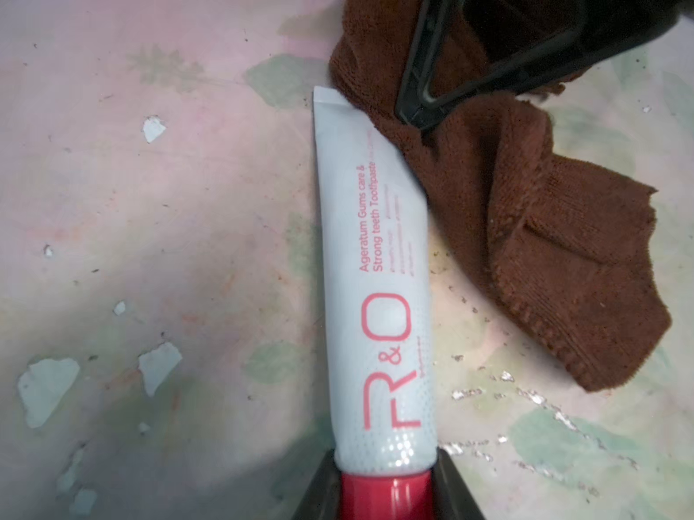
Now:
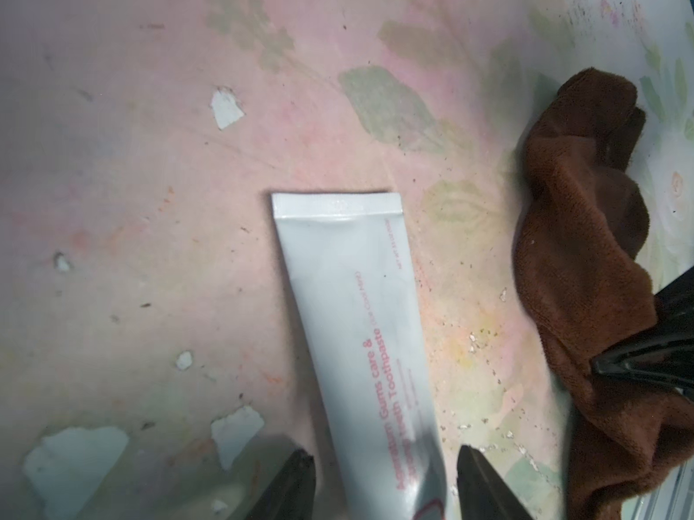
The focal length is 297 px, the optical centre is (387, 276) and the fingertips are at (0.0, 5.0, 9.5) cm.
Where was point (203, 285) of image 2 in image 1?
[134, 251]
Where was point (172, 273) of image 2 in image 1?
[113, 246]
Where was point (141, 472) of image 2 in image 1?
[86, 393]
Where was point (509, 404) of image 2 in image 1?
[499, 338]
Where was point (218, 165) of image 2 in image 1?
[147, 166]
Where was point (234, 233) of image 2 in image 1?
[158, 210]
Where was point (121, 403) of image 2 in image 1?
[76, 340]
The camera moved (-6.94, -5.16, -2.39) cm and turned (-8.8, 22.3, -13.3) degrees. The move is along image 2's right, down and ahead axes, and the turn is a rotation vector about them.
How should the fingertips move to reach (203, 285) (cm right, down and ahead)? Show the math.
Same point in image 1: (134, 251)
Lens distortion: small
With the camera's turn undone = (134, 251) rotated by (8.8, -22.3, 13.3) degrees = (-186, 48)
Disparity in x = -186 - 203 = -389 px
Pixels from centre = -186 - 387 = -573 px
Depth = (focal length · move right - pixels from centre · move ahead) / disparity = (297 · (-6.94) - (-573) · (-2.39)) / (-389) = (-2061.18 - 1369.47) / (-389) = -3430.65 / (-389) = 8.8 cm
Right of the camera = (x - centre x) · depth / focal length = (203 - 387) · 8.8 / 297 = -5.5 cm
Down from the camera = (y - centre y) · depth / focal length = (285 - 276) · 8.8 / 297 = 0.3 cm
From the fingertips = (right, down, depth) - fingertips = (-5.5, 0.3, 8.8) - (0.0, 5.0, 9.5) = (-5.5, -4.7, -0.7) cm
Between the fingers? no
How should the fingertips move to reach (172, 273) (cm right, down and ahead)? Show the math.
Same point in image 1: (113, 246)
Lens distortion: small
With the camera's turn undone = (113, 246) rotated by (8.8, -22.3, 13.3) degrees = (-249, 19)
Disparity in x = -249 - 172 = -421 px
Pixels from centre = -249 - 387 = -636 px
Depth = (focal length · move right - pixels from centre · move ahead) / disparity = (297 · (-6.94) - (-636) · (-2.39)) / (-421) = (-2061.18 - 1520.04) / (-421) = -3581.22 / (-421) = 8.5 cm
Right of the camera = (x - centre x) · depth / focal length = (172 - 387) · 8.5 / 297 = -6.2 cm
Down from the camera = (y - centre y) · depth / focal length = (273 - 276) · 8.5 / 297 = -0.1 cm
From the fingertips = (right, down, depth) - fingertips = (-6.2, -0.1, 8.5) - (0.0, 5.0, 9.5) = (-6.2, -5.1, -1.0) cm
Between the fingers? no
